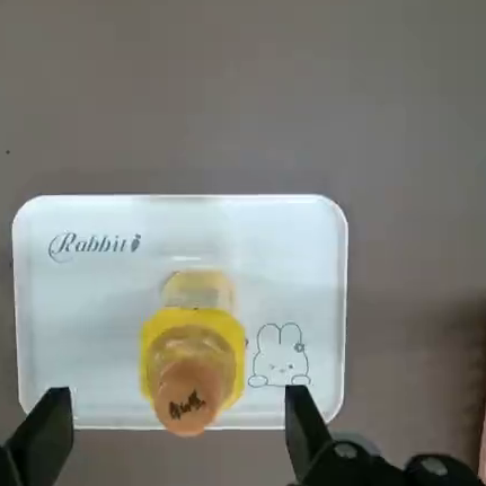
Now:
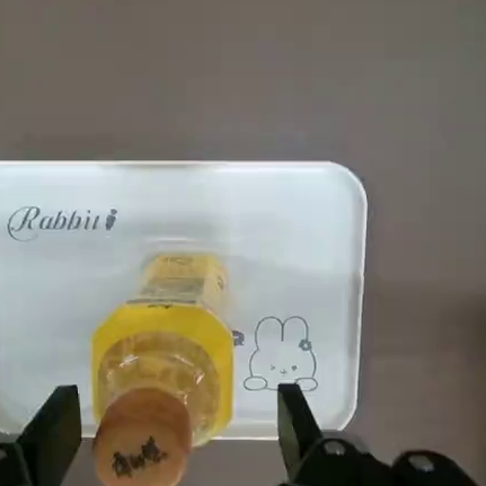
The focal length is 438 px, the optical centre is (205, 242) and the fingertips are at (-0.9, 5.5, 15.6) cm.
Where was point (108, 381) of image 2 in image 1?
[157, 359]
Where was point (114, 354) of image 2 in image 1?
[159, 342]
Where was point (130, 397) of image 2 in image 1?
[178, 365]
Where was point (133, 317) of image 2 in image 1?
[171, 316]
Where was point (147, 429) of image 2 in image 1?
[192, 385]
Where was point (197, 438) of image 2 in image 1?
[222, 399]
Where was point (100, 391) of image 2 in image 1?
[151, 367]
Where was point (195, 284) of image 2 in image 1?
[213, 294]
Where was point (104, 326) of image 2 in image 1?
[148, 323]
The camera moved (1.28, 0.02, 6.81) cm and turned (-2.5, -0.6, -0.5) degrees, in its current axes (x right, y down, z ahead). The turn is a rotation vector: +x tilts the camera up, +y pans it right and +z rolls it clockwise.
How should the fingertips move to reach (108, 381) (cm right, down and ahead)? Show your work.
In image 1: (157, 359)
Lens distortion: small
Corrected for the turn = (157, 359) rotated by (2.5, 0.6, 0.5) degrees = (161, 338)
Shift in x = 161 - 108 = 53 px
Pixels from centre = 161 - 205 = -44 px
Depth = (focal length * move right - pixels from centre * move ahead) / shift = (438 * 1.28 - (-44) * 6.81) / 53 = (560.64 - (-299.64)) / 53 = 860.28 / 53 = 16.2 cm
Right of the camera = (x - centre x) * depth / focal length = (108 - 205) * 16.2 / 438 = -3.6 cm
Down from the camera = (y - centre y) * depth / focal length = (381 - 242) * 16.2 / 438 = 5.1 cm
From the fingertips = (right, down, depth) - fingertips = (-3.6, 5.1, 16.2) - (-0.9, 5.5, 15.6) = (-2.7, -0.4, 0.6) cm
Would closing now pinch that exact spot? maybe
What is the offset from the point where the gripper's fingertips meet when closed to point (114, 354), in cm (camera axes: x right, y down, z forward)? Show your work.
In image 1: (159, 342)
Lens distortion: small
Corrected for the turn = (159, 342) rotated by (2.5, 0.6, 0.5) degrees = (163, 322)
Shift in x = 163 - 114 = 49 px
Pixels from centre = 163 - 205 = -42 px
Depth = (focal length * move right - pixels from centre * move ahead) / shift = (438 * 1.28 - (-42) * 6.81) / 49 = (560.64 - (-286.02)) / 49 = 846.66 / 49 = 17.3 cm
Right of the camera = (x - centre x) * depth / focal length = (114 - 205) * 17.3 / 438 = -3.6 cm
Down from the camera = (y - centre y) * depth / focal length = (354 - 242) * 17.3 / 438 = 4.4 cm
From the fingertips = (right, down, depth) - fingertips = (-3.6, 4.4, 17.3) - (-0.9, 5.5, 15.6) = (-2.7, -1.1, 1.7) cm
Would closing now pinch that exact spot? no
